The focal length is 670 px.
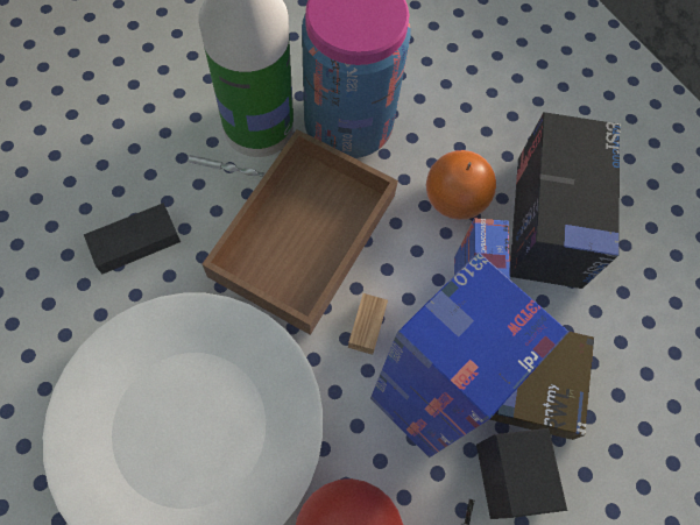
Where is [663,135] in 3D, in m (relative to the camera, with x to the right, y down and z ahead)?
(0.309, -0.125, 0.668)

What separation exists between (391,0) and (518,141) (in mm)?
208

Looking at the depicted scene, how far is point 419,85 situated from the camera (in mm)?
677

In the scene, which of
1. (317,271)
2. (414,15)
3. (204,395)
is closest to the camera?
(204,395)

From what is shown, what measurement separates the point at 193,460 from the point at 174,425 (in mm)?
32

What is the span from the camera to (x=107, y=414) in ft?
1.76

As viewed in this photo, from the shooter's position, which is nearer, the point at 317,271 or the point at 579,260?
the point at 579,260

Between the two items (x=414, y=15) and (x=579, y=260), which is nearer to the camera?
(x=579, y=260)

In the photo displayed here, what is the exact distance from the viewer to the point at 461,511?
20.81 inches

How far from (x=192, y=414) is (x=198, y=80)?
330 millimetres

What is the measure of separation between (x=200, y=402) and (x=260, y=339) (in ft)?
0.23

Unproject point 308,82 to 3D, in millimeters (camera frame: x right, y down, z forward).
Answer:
(-35, -151, 563)

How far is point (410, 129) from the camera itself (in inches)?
25.85

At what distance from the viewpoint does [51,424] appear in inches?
20.28

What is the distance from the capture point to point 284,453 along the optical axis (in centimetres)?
52.7

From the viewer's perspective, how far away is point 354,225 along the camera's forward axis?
61.3 centimetres

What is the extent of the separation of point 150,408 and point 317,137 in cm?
28.0

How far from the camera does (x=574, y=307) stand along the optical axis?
0.60 m

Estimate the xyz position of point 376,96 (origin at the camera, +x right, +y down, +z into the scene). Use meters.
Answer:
(0.022, -0.136, 0.550)

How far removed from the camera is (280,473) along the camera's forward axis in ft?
1.71

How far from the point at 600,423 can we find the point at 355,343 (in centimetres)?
21.2

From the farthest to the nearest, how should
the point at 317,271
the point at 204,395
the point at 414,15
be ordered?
1. the point at 414,15
2. the point at 317,271
3. the point at 204,395
